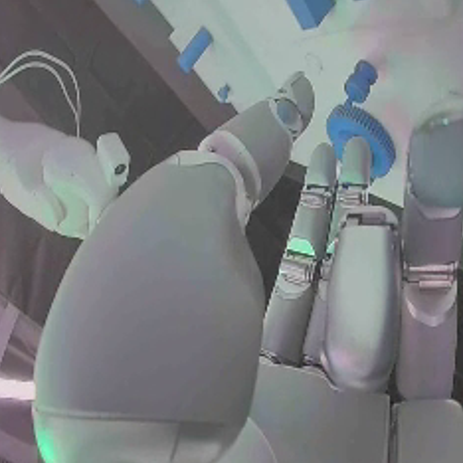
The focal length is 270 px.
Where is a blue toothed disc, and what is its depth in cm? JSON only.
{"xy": [347, 121], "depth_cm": 18.1}
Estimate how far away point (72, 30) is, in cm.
100.4
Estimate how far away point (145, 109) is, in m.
1.24
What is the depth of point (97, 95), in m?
1.11
